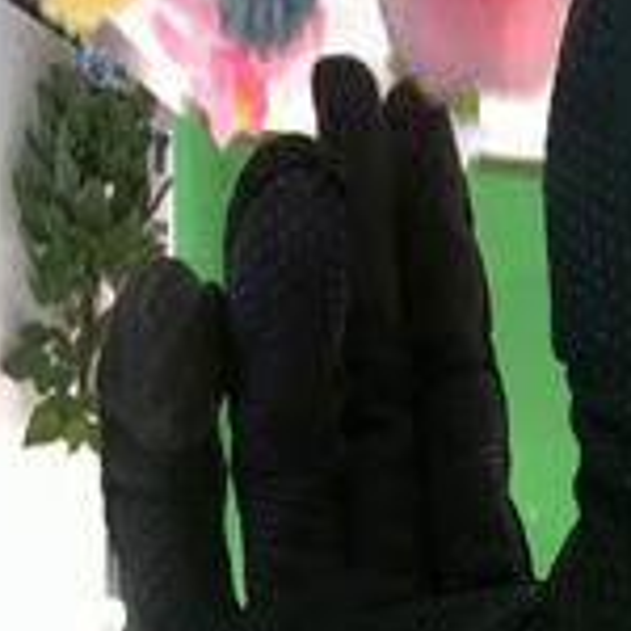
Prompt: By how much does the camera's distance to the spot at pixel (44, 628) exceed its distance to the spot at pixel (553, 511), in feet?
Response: Roughly 6.0 feet

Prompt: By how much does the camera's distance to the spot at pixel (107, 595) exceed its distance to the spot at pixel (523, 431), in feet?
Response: Roughly 7.6 feet

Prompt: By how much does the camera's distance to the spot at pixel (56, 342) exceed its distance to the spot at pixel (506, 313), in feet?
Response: Roughly 5.3 feet

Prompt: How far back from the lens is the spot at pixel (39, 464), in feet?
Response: Roughly 9.5 feet

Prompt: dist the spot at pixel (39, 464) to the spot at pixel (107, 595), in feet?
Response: Roughly 2.9 feet

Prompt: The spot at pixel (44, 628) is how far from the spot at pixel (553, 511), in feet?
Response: Roughly 9.9 feet

